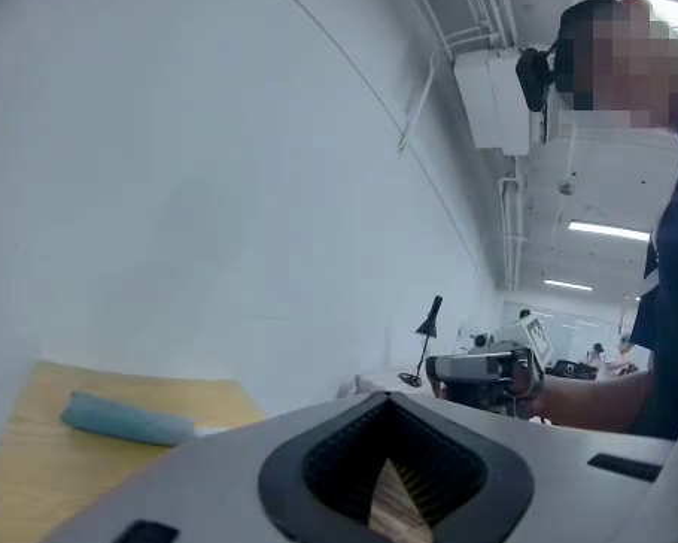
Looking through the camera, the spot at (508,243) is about 3.0 m away.
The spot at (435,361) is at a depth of 0.2 m.
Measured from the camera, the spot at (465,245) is 2.5 m away.
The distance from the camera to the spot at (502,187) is 2.1 m.
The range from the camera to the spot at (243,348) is 0.8 m.
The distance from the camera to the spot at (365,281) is 1.2 m.
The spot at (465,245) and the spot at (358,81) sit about 2.2 m from each other.
